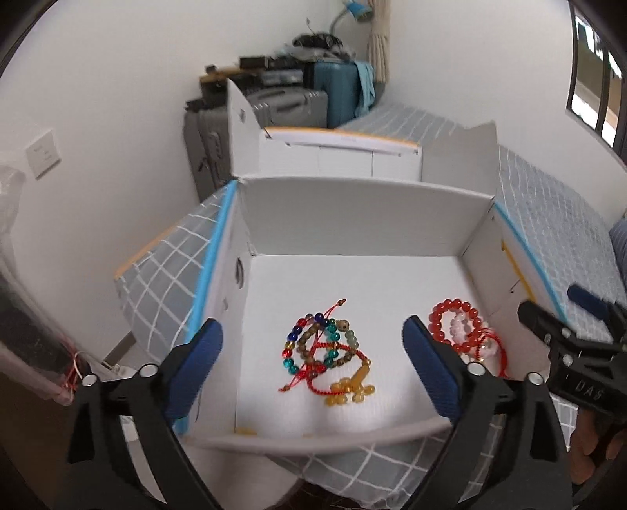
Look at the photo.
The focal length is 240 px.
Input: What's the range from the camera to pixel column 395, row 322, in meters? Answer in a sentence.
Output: The range from the camera to pixel column 395, row 322 is 0.263 meters.
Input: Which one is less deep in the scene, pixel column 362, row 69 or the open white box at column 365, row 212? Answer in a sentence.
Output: Checking pixel column 362, row 69 against the open white box at column 365, row 212, the one with less depth is the open white box at column 365, row 212.
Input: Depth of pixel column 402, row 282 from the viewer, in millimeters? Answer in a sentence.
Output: From the viewpoint of this photo, pixel column 402, row 282 is 302 millimeters away.
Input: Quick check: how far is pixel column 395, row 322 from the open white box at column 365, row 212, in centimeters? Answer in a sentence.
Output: The direct distance between pixel column 395, row 322 and the open white box at column 365, row 212 works out to 13.3 centimeters.
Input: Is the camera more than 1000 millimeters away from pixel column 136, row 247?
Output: no
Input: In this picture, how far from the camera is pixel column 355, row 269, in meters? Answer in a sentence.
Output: From the viewpoint of this photo, pixel column 355, row 269 is 0.313 meters away.
